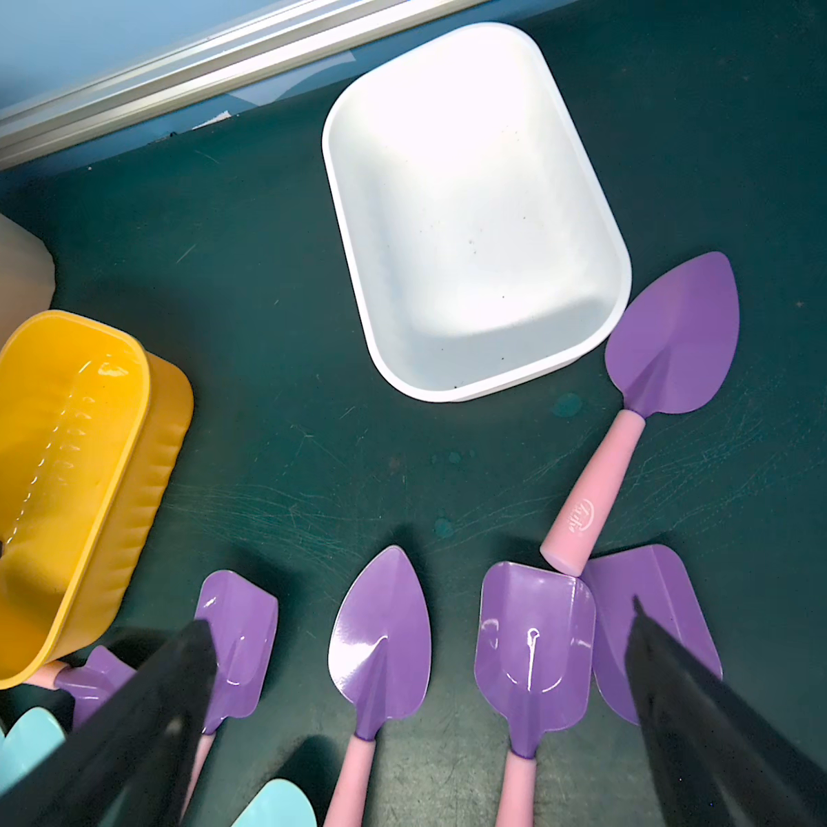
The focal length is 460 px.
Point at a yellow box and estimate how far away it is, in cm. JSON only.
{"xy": [65, 457], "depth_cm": 42.0}
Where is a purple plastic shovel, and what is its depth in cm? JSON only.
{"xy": [671, 346], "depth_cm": 30.5}
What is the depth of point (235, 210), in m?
0.432
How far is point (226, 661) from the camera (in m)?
0.337
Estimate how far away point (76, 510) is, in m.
0.405
